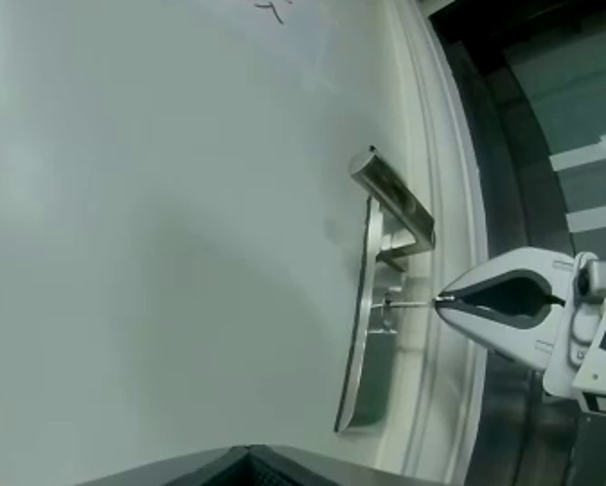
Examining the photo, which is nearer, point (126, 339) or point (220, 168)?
point (126, 339)

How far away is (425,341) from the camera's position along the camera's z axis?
0.952ft

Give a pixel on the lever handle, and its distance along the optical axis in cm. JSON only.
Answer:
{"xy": [396, 193], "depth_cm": 23.3}

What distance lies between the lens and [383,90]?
458mm

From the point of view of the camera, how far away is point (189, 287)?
0.538 feet

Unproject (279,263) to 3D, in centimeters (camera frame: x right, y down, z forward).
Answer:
(-1.8, 1.6, 21.8)

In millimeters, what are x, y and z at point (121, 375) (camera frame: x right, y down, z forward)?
(-104, 73, 120)

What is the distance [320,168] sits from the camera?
284 millimetres

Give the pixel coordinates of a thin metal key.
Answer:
(423,303)

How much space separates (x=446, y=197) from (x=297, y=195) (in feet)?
0.87

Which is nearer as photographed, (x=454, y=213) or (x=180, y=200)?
(x=180, y=200)

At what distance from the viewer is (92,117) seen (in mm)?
149

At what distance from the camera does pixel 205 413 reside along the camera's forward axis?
146 mm

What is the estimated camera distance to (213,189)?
19.5 cm

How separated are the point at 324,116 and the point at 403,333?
261 millimetres

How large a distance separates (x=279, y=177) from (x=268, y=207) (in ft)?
0.11

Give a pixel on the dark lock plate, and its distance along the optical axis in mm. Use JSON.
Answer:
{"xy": [360, 360], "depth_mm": 244}

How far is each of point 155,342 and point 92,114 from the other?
0.533 feet

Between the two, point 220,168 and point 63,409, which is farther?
point 220,168

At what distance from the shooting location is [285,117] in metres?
0.27
